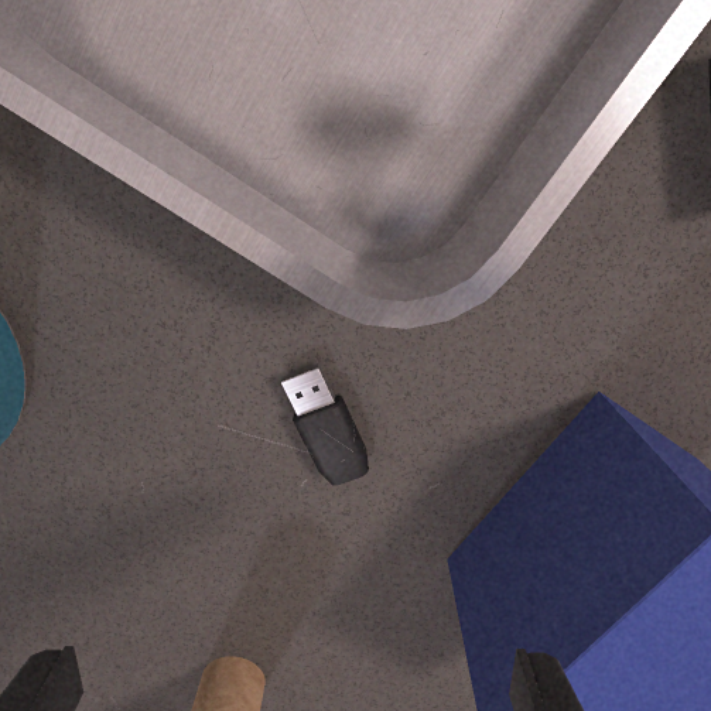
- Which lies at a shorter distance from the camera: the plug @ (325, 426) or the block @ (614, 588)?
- The block.
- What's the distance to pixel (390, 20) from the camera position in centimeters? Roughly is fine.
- 14 cm.
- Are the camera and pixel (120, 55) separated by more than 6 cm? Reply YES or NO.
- YES.
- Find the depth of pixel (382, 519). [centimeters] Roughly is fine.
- 19 cm.
